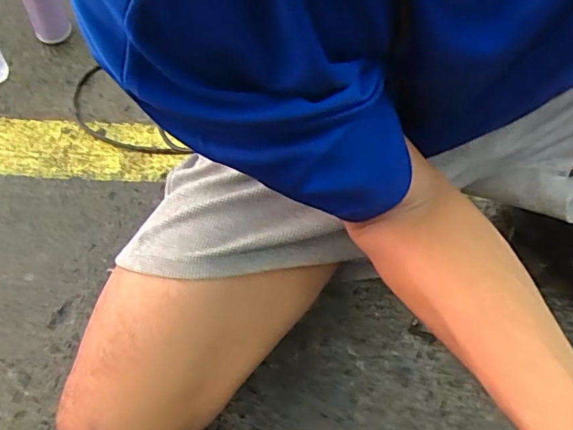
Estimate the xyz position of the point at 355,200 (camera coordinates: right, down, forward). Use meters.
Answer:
(0.042, -0.009, 0.324)

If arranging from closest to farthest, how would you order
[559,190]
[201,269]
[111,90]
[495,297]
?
1. [495,297]
2. [201,269]
3. [559,190]
4. [111,90]

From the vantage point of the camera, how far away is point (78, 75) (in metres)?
0.798

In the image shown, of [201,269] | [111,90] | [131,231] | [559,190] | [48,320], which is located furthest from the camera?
[111,90]

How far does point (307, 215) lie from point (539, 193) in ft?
0.708

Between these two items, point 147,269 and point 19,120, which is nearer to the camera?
point 147,269

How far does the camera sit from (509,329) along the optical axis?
0.286 metres

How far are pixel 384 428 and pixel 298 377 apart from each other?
109 millimetres

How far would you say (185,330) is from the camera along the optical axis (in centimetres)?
42.8

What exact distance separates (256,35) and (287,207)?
23.4 cm

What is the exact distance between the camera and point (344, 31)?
229 millimetres

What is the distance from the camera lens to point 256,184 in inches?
17.05

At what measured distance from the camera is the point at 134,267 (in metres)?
0.442

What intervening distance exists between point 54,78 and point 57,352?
17.43 inches

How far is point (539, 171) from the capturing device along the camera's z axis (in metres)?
0.476

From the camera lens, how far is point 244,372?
0.470 m

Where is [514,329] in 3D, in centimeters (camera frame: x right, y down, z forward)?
(12.0, 6.1, 28.6)

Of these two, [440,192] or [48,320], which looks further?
[48,320]

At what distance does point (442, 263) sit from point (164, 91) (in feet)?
0.637

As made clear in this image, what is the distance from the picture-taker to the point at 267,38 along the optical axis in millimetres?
215

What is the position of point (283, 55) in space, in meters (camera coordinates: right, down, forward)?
(-0.001, -0.069, 0.222)

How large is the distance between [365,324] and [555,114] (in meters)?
0.333
